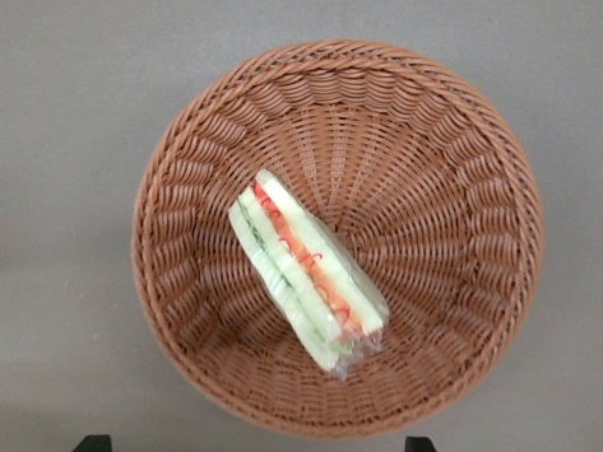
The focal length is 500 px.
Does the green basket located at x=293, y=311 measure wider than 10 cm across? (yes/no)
not visible
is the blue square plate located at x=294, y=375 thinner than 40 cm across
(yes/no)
not found
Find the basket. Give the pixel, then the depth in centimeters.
x=474, y=292, 39.0 cm
